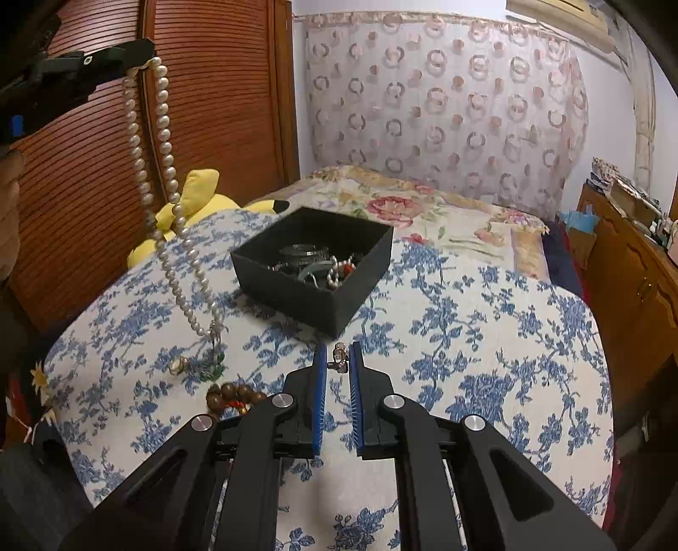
quick q: the surface at (231, 224) under 8 inches from the cam?
Answer: No
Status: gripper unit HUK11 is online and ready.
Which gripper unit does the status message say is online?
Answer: HUK11
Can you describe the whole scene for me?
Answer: This is a bedroom seen from above a table with a blue and white floral cloth, where some jewellery lies loose and some is in a container. Behind the table are a bed with a flowery cover and a pale curtain with a ring pattern. There is reddish-brown wooden slatted furniture or doors on the left and a wooden cabinet on the right.
The bed at (487, 339) — depth in inches? Just the number.
Answer: 8.8
I'd like to know the distance between the surface at (387, 305) and the bed at (487, 339). Report lengths in inches. Just the number.
Answer: 4.4
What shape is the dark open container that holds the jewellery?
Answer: It is a rectangular box with an open top.
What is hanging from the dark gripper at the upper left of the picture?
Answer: A pearl-like bead necklace
